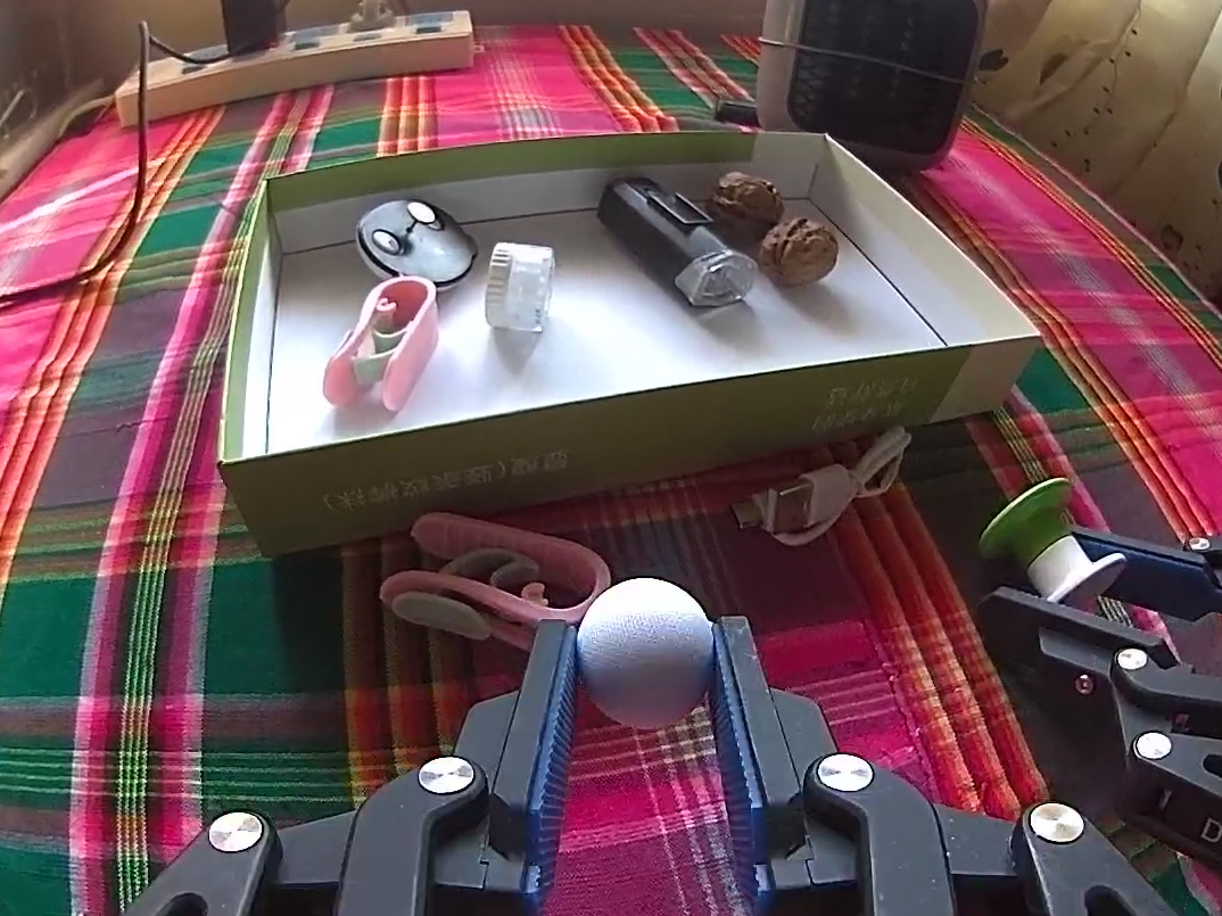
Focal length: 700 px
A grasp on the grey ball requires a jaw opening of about 1 in.
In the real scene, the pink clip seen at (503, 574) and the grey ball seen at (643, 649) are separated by 2 in, point to point.
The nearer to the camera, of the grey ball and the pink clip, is the grey ball.
